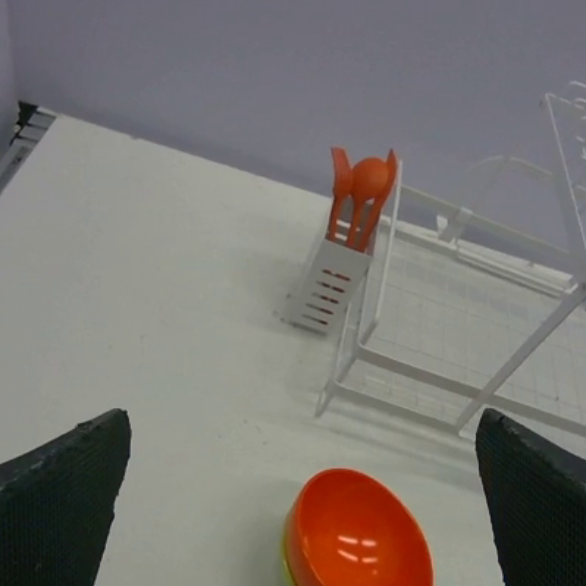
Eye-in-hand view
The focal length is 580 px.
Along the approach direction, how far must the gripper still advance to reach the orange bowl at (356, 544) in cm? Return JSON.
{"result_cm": 9.6}
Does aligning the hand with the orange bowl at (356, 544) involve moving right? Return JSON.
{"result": true}
